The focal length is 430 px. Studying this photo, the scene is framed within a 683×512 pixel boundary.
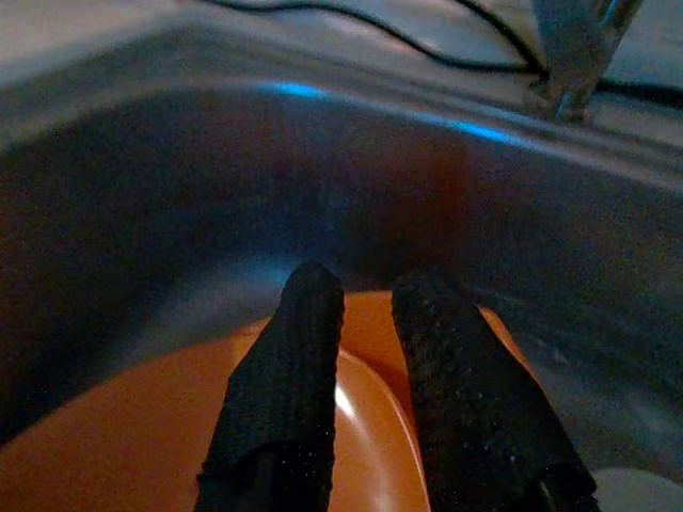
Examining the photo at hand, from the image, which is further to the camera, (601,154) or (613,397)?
(613,397)

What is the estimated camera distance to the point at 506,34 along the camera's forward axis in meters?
0.276

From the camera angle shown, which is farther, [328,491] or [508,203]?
[508,203]

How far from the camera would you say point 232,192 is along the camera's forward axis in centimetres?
29.7

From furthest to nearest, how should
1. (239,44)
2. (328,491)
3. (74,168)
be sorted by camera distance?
(239,44) > (74,168) > (328,491)

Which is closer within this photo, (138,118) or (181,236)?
(138,118)

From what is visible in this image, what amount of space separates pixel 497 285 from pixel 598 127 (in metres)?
0.121

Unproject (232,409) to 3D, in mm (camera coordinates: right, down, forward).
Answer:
(-16, 23, 63)

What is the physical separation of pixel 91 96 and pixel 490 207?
24.3cm

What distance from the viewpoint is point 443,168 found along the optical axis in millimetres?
270

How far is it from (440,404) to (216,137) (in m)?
0.247

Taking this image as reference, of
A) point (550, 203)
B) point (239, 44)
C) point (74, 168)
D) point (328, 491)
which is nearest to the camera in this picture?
point (328, 491)

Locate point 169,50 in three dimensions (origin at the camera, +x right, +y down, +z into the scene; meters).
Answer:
(-0.115, -0.136, 0.284)

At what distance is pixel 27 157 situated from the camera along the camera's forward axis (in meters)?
0.202

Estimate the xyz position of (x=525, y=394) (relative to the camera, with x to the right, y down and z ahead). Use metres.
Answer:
(0.027, 0.021, 0.062)

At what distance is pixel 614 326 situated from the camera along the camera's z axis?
29.0cm

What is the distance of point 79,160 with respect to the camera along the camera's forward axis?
8.78 inches

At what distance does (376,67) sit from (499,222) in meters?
0.137

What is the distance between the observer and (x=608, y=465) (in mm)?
281

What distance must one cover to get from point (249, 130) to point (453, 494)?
256 millimetres

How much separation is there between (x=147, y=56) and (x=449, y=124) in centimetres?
19.8

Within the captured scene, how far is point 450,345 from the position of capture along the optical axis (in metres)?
0.072

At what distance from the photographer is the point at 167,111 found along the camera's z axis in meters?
0.253
